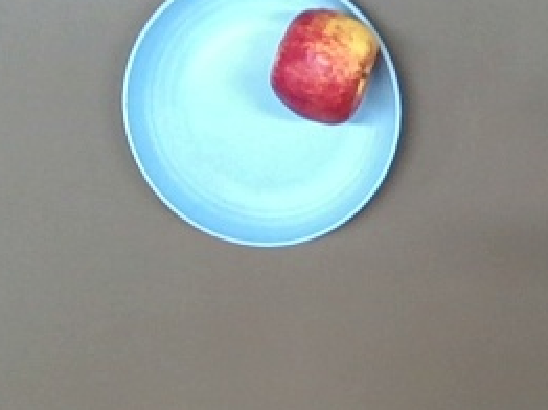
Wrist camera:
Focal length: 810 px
From what you can see, is the apple narrow enough to fit between fingers opened to 3 cm?
A: Yes
B: No
Answer: B
What 3D move in camera directions (left/right, up/down, forward/back) takes the light blue plate seen at (262, 176) to the position of the apple seen at (327, 47)?
A: right by 5.3 cm; up by 7.8 cm; back by 9.6 cm
B: left by 5.3 cm; up by 7.8 cm; back by 9.6 cm
C: left by 5.3 cm; down by 7.8 cm; back by 9.6 cm
D: right by 5.3 cm; down by 7.8 cm; back by 9.6 cm
Answer: A
